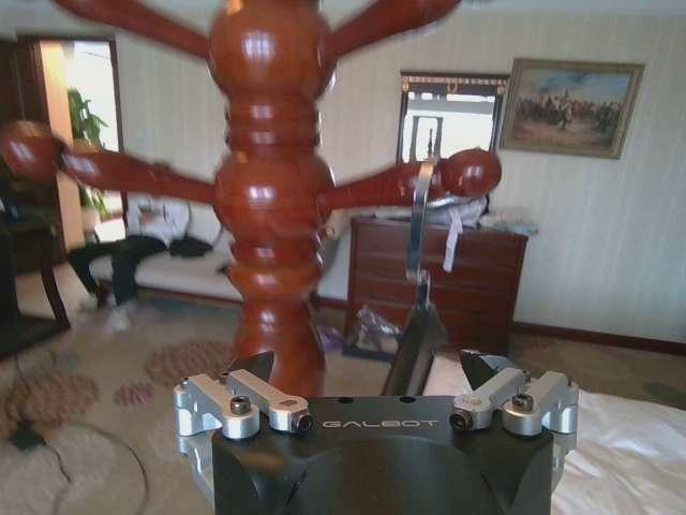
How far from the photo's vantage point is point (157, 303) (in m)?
3.472

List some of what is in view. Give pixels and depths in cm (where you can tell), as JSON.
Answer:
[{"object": "black hanger", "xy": [413, 349]}, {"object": "coat stand", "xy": [268, 204], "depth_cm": 27.4}]

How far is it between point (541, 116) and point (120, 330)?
3348 mm

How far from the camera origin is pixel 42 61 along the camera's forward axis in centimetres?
377.8

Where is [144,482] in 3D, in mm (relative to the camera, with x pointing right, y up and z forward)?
(-831, -908, 1732)

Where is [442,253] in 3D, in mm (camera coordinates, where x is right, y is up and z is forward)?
(662, 63, 2874)

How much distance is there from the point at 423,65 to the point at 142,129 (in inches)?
95.45

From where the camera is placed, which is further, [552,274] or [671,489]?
[552,274]

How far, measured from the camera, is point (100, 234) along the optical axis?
4.813 meters

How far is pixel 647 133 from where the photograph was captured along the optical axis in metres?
2.869

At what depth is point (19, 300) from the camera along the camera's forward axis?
10.880ft

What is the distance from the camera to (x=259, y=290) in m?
0.299

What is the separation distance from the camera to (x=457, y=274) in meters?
2.896

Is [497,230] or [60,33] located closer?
[497,230]

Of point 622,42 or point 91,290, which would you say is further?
point 91,290

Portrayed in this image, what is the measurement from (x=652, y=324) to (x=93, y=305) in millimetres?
4357

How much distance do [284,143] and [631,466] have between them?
132.1 centimetres

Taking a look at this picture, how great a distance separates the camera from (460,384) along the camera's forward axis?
140.7cm
